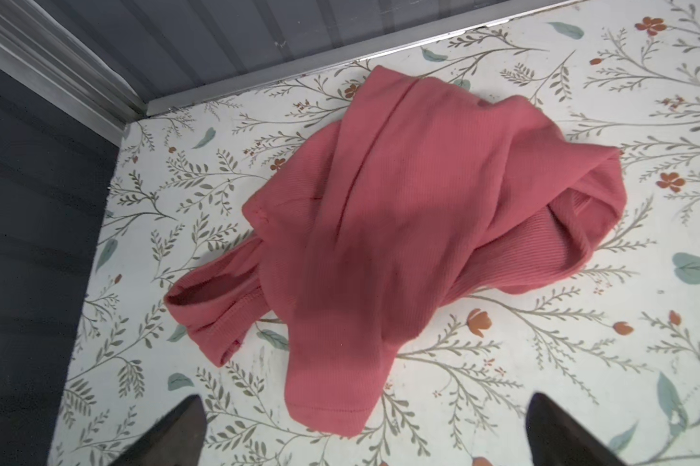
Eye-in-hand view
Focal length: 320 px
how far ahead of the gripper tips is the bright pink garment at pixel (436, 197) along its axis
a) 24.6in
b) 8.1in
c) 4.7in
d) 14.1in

c

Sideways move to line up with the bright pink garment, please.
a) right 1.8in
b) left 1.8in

a

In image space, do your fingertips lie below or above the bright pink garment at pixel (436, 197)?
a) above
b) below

b

